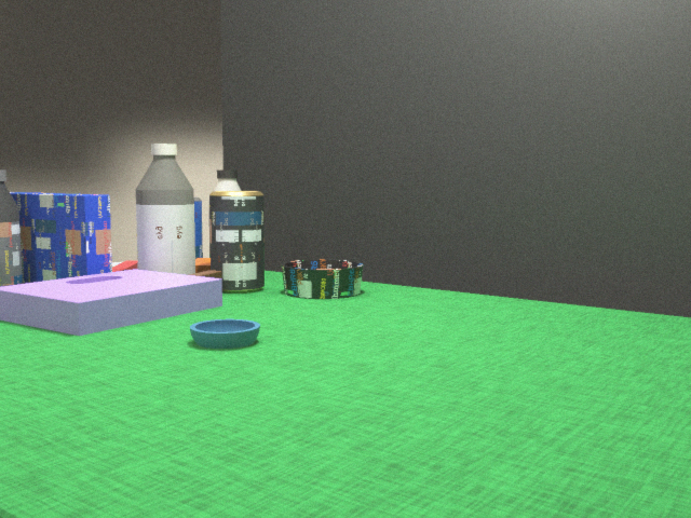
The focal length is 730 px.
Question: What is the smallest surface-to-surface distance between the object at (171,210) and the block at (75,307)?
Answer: approx. 5 mm

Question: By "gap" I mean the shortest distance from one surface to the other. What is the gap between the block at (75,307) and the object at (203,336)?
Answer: approx. 93 mm

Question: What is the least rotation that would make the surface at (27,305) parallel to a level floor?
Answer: approx. 90°

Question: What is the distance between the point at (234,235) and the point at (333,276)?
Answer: approx. 130 mm

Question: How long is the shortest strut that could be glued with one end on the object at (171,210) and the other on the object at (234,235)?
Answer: approx. 19 mm

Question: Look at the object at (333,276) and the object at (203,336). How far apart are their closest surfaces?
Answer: approx. 197 mm

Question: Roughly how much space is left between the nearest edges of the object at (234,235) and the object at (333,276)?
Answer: approx. 25 mm

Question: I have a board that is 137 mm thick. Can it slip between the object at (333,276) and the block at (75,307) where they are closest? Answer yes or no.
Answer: no

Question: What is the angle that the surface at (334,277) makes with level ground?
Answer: approx. 83°

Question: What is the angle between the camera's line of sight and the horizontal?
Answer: approx. 7°

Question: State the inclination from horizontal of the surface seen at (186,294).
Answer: approx. 90°

